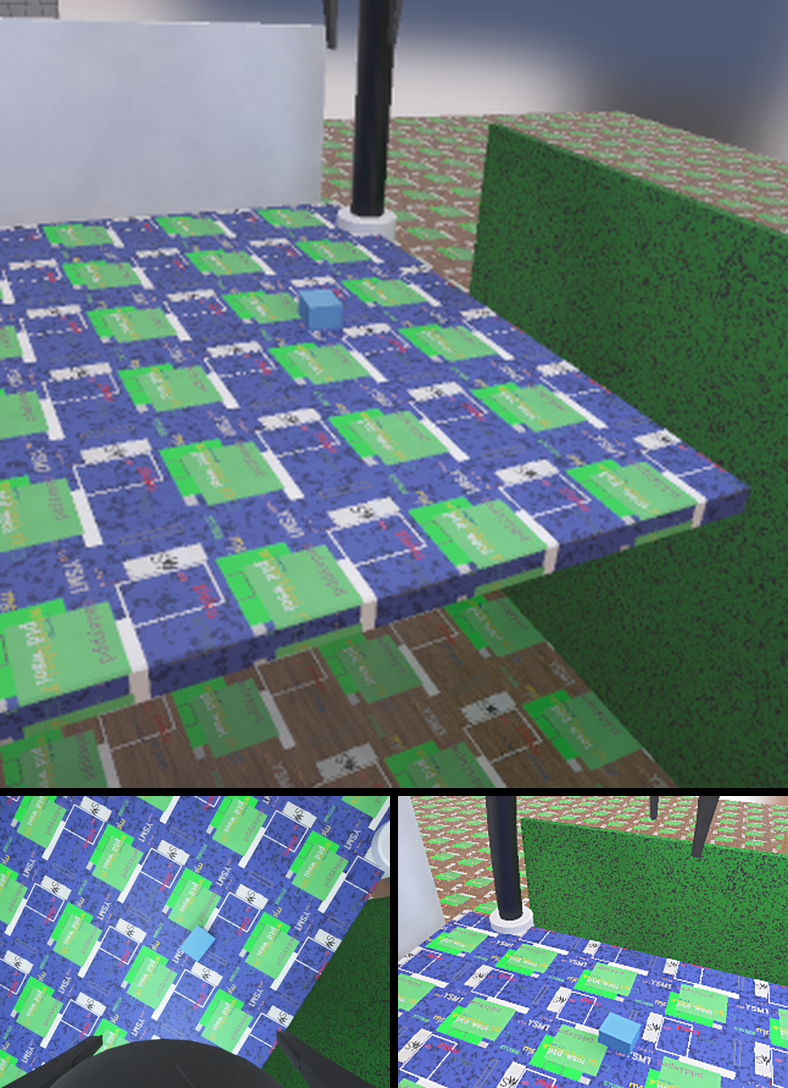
| the block at (197, 943) depth (from camera) | 41.9cm. |
| the spot at pixel (43, 993) vs the spot at pixel (305, 1003) nearer | The spot at pixel (43, 993). |
| the spot at pixel (327, 983) camera distance | 96.0cm. |
